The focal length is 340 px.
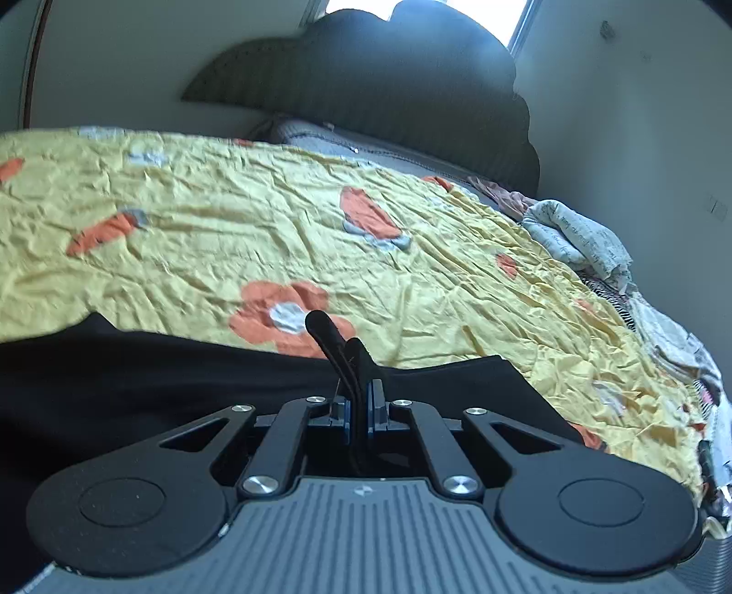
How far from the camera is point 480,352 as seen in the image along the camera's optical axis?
0.323 meters

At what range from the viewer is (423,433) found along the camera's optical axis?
81mm

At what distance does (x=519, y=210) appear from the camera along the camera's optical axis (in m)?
1.148

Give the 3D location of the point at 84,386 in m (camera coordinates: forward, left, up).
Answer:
(0.124, 0.138, -0.040)

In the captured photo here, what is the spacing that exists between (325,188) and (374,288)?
10.77 inches

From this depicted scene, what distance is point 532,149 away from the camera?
5.788ft

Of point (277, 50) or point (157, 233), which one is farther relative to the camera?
point (277, 50)

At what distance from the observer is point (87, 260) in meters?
0.221

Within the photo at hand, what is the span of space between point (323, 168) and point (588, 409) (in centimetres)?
59.9

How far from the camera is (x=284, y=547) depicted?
0.144 ft

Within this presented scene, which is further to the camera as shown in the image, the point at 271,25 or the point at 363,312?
the point at 271,25

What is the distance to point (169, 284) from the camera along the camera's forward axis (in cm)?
24.2

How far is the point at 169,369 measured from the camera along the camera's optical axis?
15.7 cm

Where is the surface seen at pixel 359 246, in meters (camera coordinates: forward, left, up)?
(0.401, 0.004, 0.070)

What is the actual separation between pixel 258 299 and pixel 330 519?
23.5 centimetres

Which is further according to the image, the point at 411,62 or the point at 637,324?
the point at 411,62

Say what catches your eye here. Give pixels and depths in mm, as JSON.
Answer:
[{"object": "yellow flowered bedspread", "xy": [412, 256], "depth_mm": 436}]

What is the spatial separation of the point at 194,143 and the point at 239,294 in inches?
17.44
